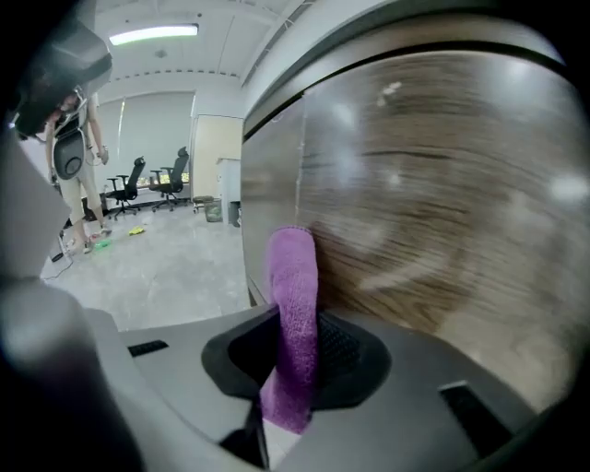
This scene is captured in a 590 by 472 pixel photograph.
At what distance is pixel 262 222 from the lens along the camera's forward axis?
32.5 centimetres

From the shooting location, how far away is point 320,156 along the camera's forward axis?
0.323ft

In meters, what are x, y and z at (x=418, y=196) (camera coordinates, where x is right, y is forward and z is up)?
(0.061, 0.055, 0.020)

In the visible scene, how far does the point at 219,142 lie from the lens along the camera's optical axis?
2.261m

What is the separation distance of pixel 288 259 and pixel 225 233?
146.7cm

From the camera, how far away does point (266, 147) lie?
0.858ft

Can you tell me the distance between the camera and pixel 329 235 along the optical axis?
104 millimetres

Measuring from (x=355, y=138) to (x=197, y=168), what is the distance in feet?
10.569

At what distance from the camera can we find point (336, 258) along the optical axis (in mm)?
101

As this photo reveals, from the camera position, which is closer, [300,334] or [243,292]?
[300,334]

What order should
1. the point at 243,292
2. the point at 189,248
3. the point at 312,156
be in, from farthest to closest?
the point at 189,248 > the point at 243,292 > the point at 312,156

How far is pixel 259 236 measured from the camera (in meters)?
0.350

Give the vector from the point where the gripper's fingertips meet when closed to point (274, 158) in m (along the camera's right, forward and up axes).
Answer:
(-0.036, 0.135, 0.201)

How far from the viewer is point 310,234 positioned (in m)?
0.111

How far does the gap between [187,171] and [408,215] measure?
3.440m

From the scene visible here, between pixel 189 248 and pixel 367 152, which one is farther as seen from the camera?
pixel 189 248

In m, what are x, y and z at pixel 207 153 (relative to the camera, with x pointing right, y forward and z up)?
(-1.750, 2.241, 1.634)

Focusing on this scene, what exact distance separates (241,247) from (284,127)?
107.4cm

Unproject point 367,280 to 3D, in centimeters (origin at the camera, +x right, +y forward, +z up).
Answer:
(4.6, 8.4, -2.9)

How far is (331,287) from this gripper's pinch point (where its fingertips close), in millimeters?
37

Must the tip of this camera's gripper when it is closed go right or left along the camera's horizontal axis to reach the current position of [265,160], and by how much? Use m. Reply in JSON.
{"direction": "left", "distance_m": 0.058}

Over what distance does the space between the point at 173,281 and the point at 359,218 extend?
99.3 cm

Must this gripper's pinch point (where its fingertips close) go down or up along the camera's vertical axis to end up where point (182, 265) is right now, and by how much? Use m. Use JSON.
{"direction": "down", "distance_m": 0.147}

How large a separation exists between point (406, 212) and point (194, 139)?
3391mm

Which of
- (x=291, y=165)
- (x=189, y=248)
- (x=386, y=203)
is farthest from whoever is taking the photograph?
(x=189, y=248)

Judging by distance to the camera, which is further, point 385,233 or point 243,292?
point 243,292

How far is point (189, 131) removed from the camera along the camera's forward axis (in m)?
1.968
